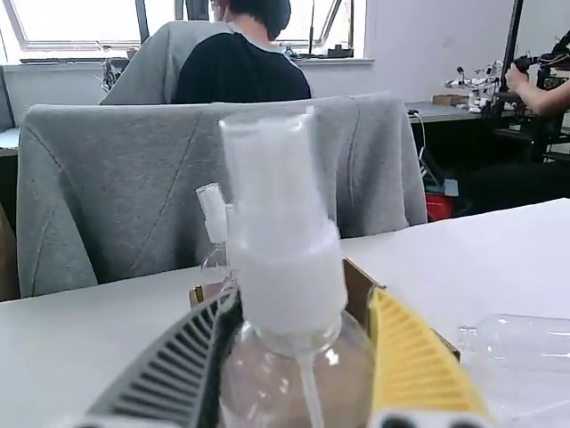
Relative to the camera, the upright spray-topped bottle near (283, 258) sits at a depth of 0.09 m.
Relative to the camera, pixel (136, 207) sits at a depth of 0.47 m.
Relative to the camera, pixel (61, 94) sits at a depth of 2.25 m.
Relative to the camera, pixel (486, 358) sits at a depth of 0.33 m.
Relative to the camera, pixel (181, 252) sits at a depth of 0.51 m.
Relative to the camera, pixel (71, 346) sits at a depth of 0.37 m.
